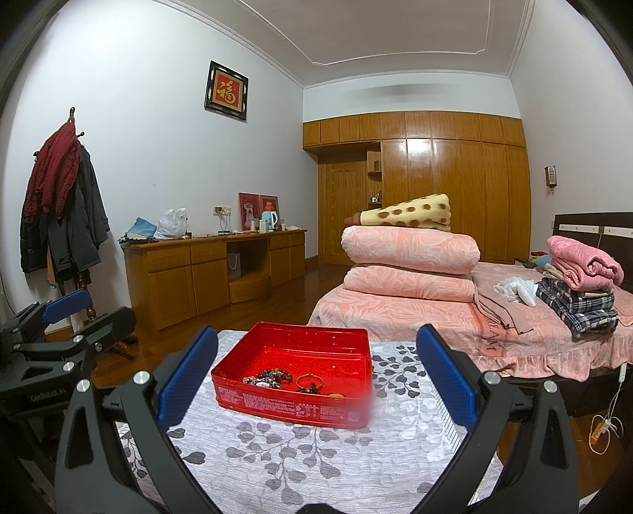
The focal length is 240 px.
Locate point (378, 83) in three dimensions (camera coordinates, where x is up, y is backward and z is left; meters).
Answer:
(2.823, -3.066, -0.972)

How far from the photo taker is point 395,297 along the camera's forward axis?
1.06m

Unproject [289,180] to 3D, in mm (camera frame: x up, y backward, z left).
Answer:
(1195, -3510, 426)

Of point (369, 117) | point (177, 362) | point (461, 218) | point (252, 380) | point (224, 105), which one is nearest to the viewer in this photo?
point (177, 362)

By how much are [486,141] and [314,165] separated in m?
2.94

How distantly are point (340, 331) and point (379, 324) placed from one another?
414 millimetres

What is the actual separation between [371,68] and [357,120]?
973 mm

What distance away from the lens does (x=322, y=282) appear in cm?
302.5

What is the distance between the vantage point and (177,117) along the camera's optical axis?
171.3 centimetres

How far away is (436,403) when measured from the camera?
326 millimetres

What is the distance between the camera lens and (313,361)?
492 mm

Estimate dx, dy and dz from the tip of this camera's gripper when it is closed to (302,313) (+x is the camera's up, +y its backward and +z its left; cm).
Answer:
(-41.8, -188.6, 12.7)

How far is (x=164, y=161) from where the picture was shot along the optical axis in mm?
1714

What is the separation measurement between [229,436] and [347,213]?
4.02 meters

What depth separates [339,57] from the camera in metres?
2.66

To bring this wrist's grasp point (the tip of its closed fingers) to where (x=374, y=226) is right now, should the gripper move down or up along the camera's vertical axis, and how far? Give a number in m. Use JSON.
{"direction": "up", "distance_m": 0.193}

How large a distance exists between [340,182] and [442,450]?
4197 mm

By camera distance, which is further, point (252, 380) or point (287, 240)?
point (287, 240)

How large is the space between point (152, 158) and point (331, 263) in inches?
126.62

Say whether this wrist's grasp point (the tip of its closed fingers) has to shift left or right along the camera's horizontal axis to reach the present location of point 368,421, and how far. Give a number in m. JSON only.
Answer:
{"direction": "right", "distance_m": 0.077}

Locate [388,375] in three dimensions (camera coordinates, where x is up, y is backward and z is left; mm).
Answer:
(-229, -427, -141)

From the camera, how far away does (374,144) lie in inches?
131.68

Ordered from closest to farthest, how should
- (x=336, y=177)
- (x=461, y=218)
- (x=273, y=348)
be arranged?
1. (x=273, y=348)
2. (x=461, y=218)
3. (x=336, y=177)

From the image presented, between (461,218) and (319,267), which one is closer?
(461,218)

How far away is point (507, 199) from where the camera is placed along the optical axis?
2522 millimetres

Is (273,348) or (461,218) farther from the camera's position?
(461,218)

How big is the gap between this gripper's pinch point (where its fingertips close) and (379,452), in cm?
26.3
